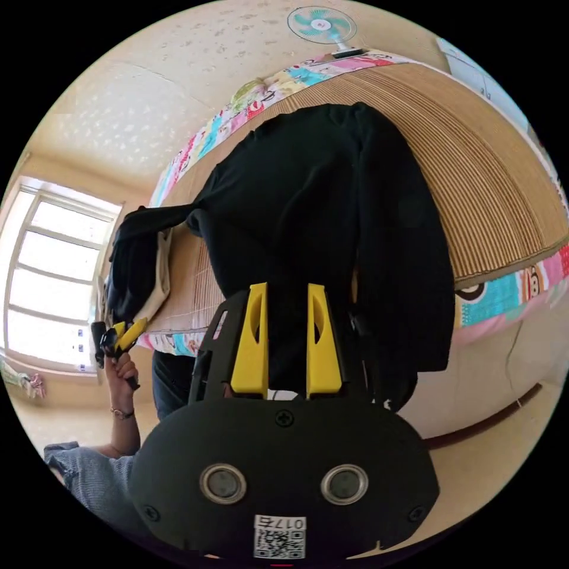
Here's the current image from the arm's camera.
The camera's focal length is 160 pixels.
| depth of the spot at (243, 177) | 32.3 cm |
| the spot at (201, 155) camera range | 62.3 cm |
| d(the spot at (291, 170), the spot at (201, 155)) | 75.9 cm |
